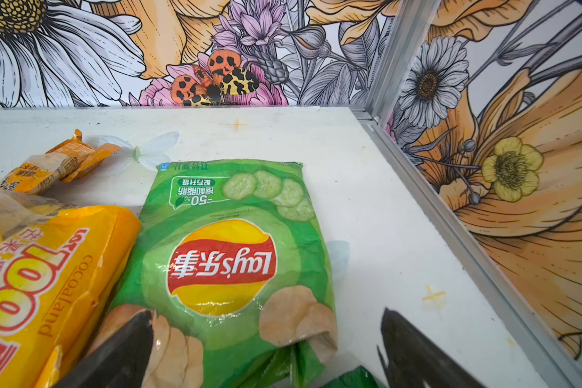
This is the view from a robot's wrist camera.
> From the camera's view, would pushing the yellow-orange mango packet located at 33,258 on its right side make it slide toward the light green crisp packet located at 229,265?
no
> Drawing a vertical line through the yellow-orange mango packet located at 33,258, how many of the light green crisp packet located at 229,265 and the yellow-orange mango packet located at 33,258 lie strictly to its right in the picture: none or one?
one
